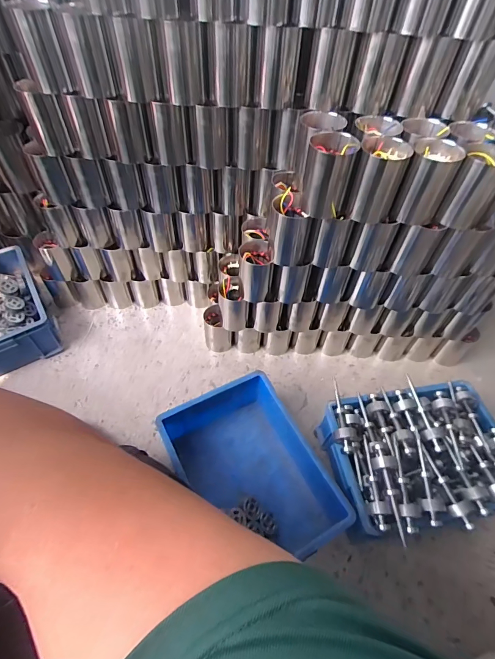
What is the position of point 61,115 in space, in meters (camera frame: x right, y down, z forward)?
(-0.416, -0.480, 0.781)

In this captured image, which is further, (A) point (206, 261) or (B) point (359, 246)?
(A) point (206, 261)

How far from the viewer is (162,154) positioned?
822mm

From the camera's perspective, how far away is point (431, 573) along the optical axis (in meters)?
0.771

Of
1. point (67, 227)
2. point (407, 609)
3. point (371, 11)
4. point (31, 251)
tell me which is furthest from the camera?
point (31, 251)

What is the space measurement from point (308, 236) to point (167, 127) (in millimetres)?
393

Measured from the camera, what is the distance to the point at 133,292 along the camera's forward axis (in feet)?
3.979

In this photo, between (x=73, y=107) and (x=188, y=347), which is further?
(x=188, y=347)

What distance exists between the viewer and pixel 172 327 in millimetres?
1216

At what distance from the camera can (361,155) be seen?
0.632 metres

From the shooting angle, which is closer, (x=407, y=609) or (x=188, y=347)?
(x=407, y=609)

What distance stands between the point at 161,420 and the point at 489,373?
999 millimetres

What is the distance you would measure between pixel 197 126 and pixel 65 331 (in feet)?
2.623

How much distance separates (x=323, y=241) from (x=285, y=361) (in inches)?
17.82

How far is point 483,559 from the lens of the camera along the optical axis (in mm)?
790

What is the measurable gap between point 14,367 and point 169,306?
1.660 feet

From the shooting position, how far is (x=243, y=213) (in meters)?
0.947

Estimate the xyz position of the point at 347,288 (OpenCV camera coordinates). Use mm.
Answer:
(258, -105, 901)

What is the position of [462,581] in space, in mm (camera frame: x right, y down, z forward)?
(470, 551, 762)

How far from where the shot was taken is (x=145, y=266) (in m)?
1.125

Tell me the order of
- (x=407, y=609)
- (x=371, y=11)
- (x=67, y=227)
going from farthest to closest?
(x=67, y=227), (x=407, y=609), (x=371, y=11)

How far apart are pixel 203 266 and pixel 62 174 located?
444 millimetres

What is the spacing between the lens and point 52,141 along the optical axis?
2.699ft
